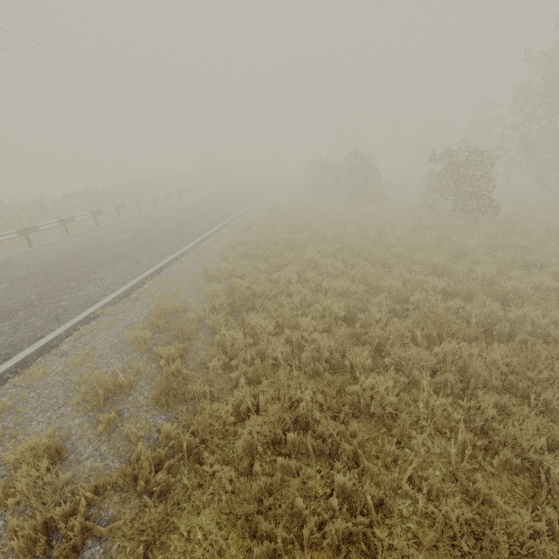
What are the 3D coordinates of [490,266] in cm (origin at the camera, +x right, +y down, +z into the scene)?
(570, -34, 755)

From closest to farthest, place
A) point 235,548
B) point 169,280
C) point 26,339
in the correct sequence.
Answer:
point 235,548
point 26,339
point 169,280

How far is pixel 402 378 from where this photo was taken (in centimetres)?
464

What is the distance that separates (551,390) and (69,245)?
15596mm

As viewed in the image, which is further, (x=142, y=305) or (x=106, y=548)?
(x=142, y=305)

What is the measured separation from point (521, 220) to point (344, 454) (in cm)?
1402

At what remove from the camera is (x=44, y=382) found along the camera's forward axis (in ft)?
16.2

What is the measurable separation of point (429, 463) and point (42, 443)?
4888mm

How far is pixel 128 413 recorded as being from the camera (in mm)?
4258

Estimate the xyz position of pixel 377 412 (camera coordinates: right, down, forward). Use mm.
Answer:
(1396, 1892, 3971)

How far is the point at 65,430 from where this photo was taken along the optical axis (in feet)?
13.2

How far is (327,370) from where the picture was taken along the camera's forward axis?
5.19 m

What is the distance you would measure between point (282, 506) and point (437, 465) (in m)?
2.07

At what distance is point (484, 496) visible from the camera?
3162 millimetres

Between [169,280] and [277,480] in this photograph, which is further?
[169,280]

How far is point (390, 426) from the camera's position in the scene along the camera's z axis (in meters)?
4.07

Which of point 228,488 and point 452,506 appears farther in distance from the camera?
point 228,488

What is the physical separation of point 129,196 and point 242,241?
58.9 feet

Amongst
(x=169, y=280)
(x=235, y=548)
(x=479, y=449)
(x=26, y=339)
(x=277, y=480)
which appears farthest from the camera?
(x=169, y=280)

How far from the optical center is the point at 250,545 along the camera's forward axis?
114 inches

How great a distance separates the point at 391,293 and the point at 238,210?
1373 cm
